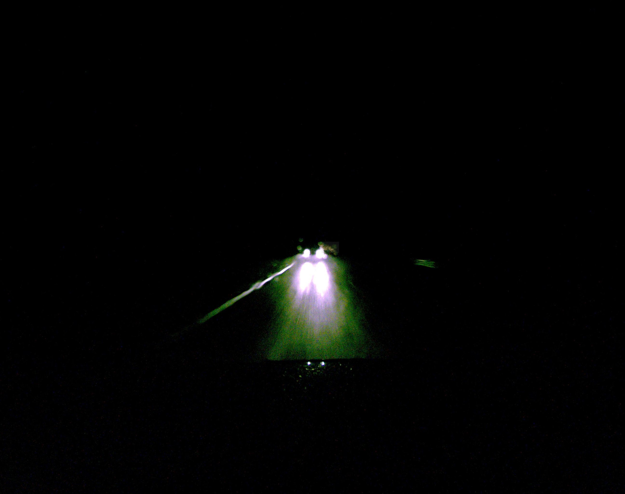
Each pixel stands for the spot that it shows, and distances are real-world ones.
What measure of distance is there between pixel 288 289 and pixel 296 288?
0.32 meters

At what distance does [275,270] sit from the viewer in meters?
14.6

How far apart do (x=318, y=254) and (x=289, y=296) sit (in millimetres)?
18809

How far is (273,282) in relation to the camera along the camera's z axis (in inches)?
425

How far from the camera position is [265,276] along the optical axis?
11535 mm

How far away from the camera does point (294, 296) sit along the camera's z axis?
761 cm

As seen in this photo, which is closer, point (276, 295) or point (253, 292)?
point (276, 295)

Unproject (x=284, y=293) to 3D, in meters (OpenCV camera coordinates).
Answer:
(-1.07, 1.61, 7.98)

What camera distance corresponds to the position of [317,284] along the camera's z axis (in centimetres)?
976

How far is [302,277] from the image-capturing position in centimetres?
1223

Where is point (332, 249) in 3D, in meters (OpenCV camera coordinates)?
(5.69, -0.14, 65.11)

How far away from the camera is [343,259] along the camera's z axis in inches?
1000

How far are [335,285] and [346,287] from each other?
58 centimetres

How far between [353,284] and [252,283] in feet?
14.5

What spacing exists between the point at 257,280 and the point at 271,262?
8343mm

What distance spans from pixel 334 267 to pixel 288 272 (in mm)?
4493

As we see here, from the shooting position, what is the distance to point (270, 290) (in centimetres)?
871

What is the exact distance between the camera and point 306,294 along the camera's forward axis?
7847 mm

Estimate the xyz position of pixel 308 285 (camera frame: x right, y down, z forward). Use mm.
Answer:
(-222, 1558, 9515)
